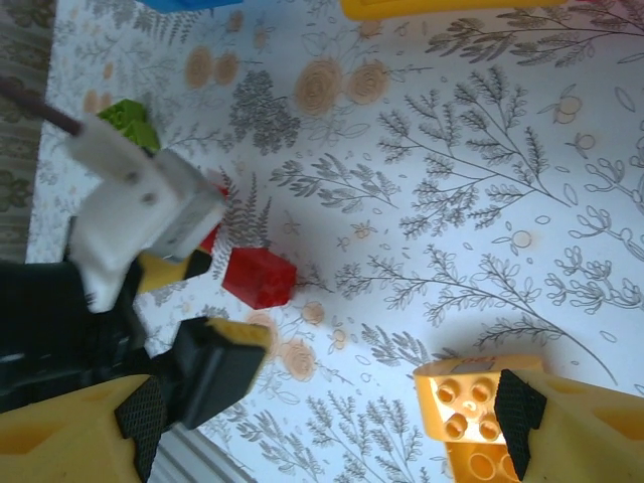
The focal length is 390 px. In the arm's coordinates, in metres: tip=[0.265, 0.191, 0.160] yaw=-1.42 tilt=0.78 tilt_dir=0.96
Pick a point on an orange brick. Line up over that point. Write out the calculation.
Orange brick: pixel (465, 420)
Spot straight below the gripper: (485, 319)
Error right in the image ~ -0.001 m
Error up in the image ~ -0.042 m
Image right, in the arm's axes = (cos(yaw), sin(yaw)) = (cos(-1.42), sin(-1.42)) = (0.150, -0.989)
Image up, in the arm's axes = (-sin(yaw), cos(yaw)) = (0.989, 0.150)
Move = error right * image right + error up * image up = -0.001 * (0.150, -0.989) + (-0.042) * (0.989, 0.150) = (-0.042, -0.005) m
Goal = tip + move = (0.265, 0.191) + (-0.042, -0.005) = (0.223, 0.186) m
Distance to move = sqrt((-0.042)**2 + (-0.005)**2) = 0.042 m
Lined up already (within 0.02 m)? 0.042 >= 0.02, so no
